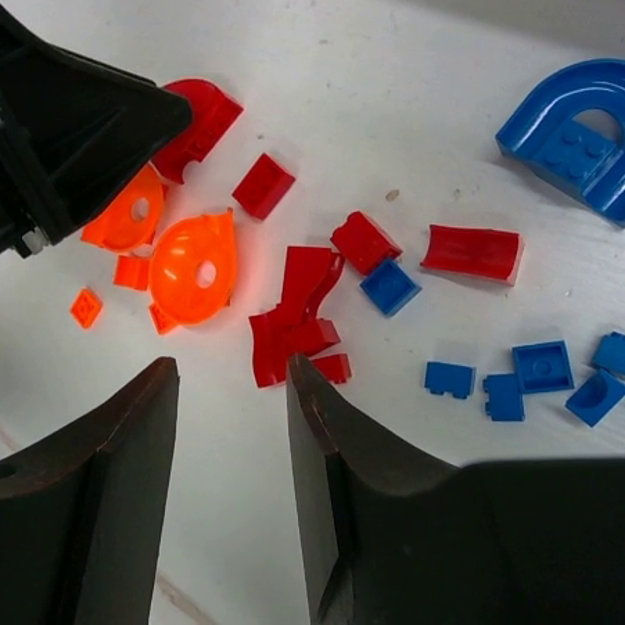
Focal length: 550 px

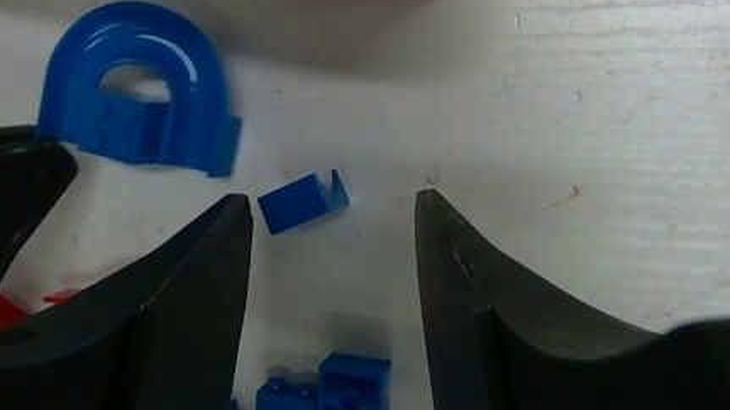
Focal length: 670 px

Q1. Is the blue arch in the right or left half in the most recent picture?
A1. left

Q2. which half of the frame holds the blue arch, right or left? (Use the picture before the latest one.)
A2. right

